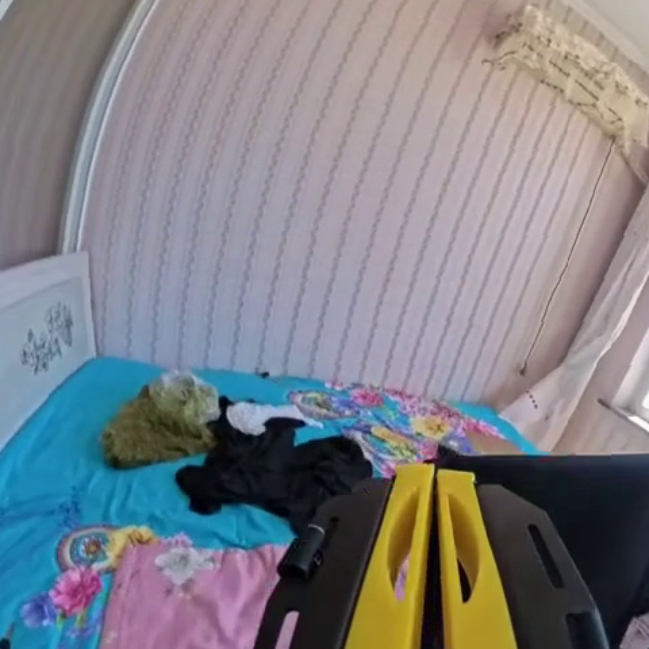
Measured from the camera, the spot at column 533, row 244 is 2.13 m away.
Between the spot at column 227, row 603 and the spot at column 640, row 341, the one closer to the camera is the spot at column 227, row 603.
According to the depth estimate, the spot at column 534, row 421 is 2.14 m from the camera.
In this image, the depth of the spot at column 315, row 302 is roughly 2.08 m.
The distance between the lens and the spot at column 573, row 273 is 2.20 m.
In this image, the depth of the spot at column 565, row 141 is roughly 1.98 m.
